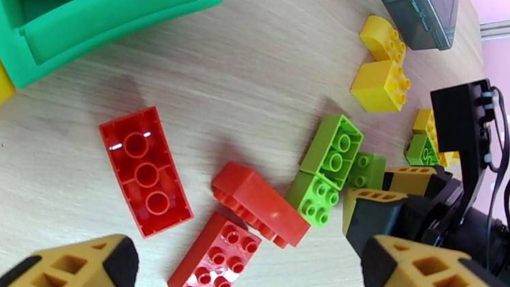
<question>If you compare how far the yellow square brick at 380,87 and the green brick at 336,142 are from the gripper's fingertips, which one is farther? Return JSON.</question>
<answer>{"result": "yellow square brick"}</answer>
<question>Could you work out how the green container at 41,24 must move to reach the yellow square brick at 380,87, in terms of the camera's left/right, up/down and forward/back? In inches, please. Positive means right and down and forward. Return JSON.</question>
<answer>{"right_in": 7.5, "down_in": 0.7, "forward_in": 4.7}</answer>
